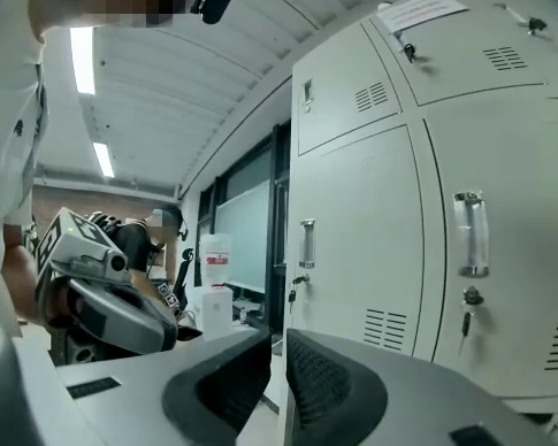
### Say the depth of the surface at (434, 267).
Around 0.19 metres.

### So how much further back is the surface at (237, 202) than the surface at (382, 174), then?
About 2.26 metres further away.

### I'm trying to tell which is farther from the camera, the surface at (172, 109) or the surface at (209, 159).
The surface at (209, 159) is deeper.

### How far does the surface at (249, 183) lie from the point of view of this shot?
The camera is 2.47 metres from the surface at (249, 183).

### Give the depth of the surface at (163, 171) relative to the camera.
3.44 metres, roughly.

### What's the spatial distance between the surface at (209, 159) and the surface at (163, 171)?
Roughly 1.56 metres in a straight line.

